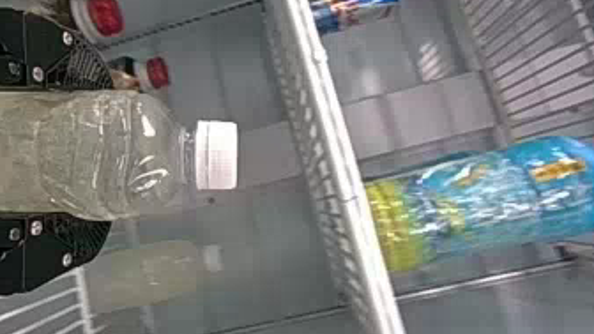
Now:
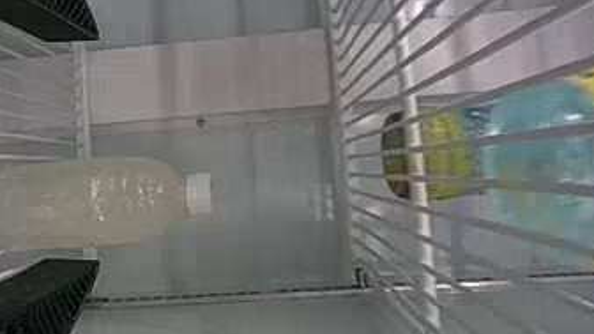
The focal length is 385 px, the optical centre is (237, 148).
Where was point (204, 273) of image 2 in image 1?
[232, 313]
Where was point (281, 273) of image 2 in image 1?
[289, 304]
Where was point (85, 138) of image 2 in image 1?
[132, 228]
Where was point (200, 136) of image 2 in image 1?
[213, 211]
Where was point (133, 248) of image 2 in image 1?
[177, 301]
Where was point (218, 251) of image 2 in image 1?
[240, 295]
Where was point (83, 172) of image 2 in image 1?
[138, 255]
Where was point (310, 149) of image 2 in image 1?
[294, 207]
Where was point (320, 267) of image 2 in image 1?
[317, 296]
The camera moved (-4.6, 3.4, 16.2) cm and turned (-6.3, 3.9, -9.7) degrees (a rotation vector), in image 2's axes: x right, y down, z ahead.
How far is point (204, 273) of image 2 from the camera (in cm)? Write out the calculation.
In image 1: (232, 313)
Lens distortion: small
Corrected for the turn = (232, 313) rotated by (6.3, -3.9, 9.7) degrees = (183, 261)
Disparity in x = 183 − 204 = -21 px
Pixels from centre = 183 − 237 = -54 px
Depth = (focal length × move right − pixels from centre × move ahead) ÷ disparity = (385 × (-4.6) − (-54) × 16.2) ÷ (-21) = (-1771 − (-874.8)) ÷ (-21) = -896.2 ÷ (-21) = 42.7 cm
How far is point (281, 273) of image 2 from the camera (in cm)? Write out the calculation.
In image 1: (289, 304)
Lens distortion: small
Corrected for the turn = (289, 304) rotated by (6.3, -3.9, 9.7) degrees = (239, 260)
Disparity in x = 239 − 281 = -42 px
Pixels from centre = 239 − 237 = 2 px
Depth = (focal length × move right − pixels from centre × move ahead) ÷ disparity = (385 × (-4.6) − 2 × 16.2) ÷ (-42) = (-1771 − 32.4) ÷ (-42) = -1803.4 ÷ (-42) = 42.9 cm
